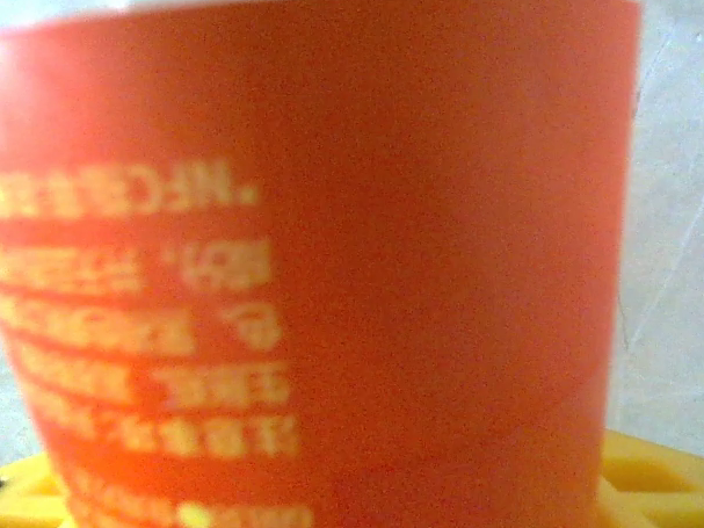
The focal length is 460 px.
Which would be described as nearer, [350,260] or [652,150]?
[350,260]

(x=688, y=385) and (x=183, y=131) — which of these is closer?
(x=183, y=131)

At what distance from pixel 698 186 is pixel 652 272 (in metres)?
0.018

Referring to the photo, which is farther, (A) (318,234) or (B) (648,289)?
(B) (648,289)

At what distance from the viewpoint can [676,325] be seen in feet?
0.295

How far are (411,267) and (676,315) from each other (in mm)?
78

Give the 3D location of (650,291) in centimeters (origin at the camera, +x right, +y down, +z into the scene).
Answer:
(5.8, 0.5, 8.8)

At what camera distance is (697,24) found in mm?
78

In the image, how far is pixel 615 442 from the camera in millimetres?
74

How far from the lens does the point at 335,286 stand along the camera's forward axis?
0.039 metres

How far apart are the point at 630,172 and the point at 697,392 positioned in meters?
0.049

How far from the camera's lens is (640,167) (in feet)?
0.273

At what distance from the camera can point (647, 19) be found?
0.078m

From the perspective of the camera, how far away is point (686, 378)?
3.64 inches

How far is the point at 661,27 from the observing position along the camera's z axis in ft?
0.255

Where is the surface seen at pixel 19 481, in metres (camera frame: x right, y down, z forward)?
(-0.048, 0.031, 0.065)

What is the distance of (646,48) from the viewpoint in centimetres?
7.9

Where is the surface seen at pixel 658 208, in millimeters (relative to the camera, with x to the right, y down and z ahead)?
(58, -10, 85)

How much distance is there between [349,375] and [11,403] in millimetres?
91
